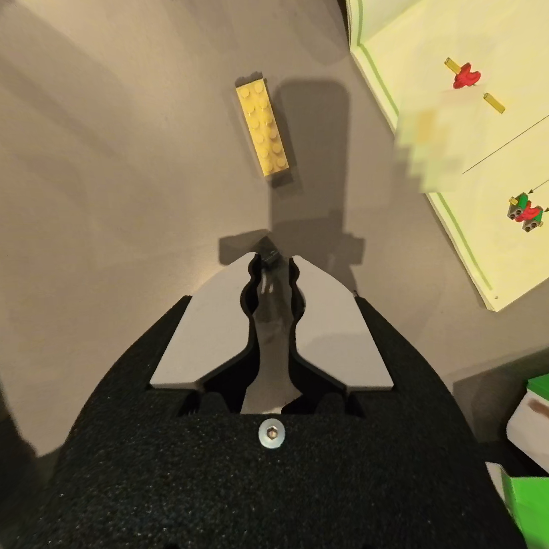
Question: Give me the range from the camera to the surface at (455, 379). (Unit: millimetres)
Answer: 180

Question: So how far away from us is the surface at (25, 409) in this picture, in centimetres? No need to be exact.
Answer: 17

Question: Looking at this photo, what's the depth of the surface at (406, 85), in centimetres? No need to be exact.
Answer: 14

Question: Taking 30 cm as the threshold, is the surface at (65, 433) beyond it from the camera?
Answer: No.

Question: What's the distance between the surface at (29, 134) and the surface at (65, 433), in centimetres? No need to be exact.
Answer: 21

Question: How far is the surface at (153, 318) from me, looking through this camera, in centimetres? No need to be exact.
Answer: 16

